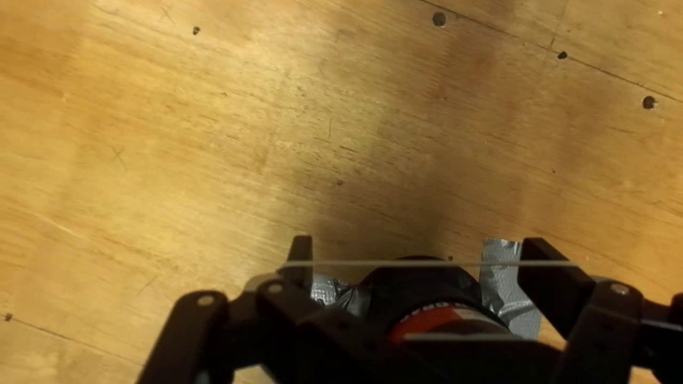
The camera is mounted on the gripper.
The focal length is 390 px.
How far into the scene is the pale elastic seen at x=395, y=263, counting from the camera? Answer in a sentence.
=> As far as I can tell, the pale elastic seen at x=395, y=263 is 25.8 centimeters from the camera.
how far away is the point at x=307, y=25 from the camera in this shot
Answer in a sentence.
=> The point at x=307, y=25 has a depth from the camera of 26.3 centimeters.
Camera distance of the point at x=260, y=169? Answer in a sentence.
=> The camera is separated from the point at x=260, y=169 by 26.4 centimeters.
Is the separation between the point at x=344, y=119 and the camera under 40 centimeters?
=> Yes.
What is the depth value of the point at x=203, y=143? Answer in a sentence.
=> From where the picture was taken, the point at x=203, y=143 is about 26.3 centimeters away.
